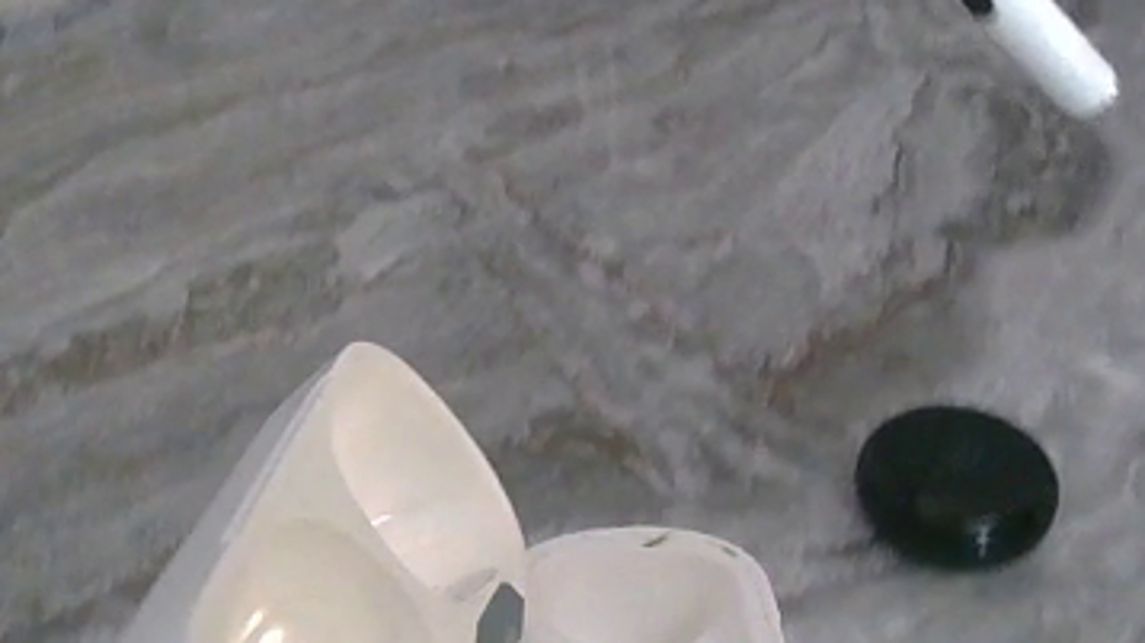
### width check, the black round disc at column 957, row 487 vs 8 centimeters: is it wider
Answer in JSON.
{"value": false}

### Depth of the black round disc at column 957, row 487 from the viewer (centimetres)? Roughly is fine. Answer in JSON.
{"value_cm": 30}

